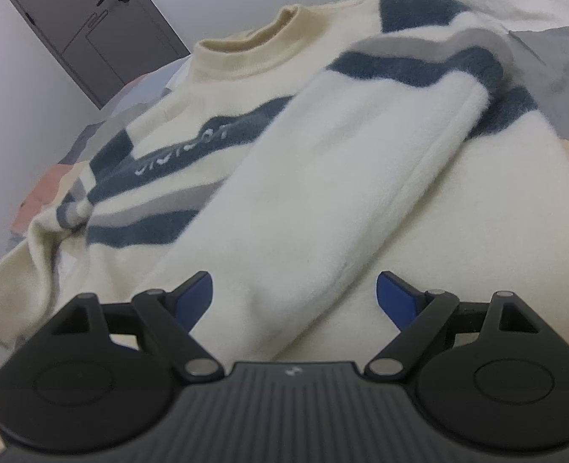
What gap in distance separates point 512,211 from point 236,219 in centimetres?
16.7

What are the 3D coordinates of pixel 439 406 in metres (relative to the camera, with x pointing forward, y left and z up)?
(0.045, -0.027, -0.032)

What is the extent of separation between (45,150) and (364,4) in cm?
180.2

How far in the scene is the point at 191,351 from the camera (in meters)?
0.066

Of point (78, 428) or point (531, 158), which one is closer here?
point (78, 428)

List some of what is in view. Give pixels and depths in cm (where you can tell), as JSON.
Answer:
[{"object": "bed", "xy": [565, 66]}, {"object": "grey door", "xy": [78, 11], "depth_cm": 102.7}, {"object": "cream fuzzy sweater", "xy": [438, 236], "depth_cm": 15.4}]

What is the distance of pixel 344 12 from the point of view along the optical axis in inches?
13.87

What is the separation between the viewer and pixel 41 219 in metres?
0.368

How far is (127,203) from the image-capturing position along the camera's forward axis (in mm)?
297

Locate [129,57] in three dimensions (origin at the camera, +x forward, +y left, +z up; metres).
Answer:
(1.259, 0.778, 0.838)

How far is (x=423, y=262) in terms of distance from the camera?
0.152 metres

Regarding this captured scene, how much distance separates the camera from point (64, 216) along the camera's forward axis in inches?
14.45

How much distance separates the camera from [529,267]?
11.9 centimetres

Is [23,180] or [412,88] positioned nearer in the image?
[412,88]

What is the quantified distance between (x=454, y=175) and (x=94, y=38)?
5.754 ft

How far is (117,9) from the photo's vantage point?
1.007 m

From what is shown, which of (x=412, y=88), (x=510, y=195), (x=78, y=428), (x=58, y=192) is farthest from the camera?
(x=58, y=192)

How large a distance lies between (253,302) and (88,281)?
18.1 centimetres
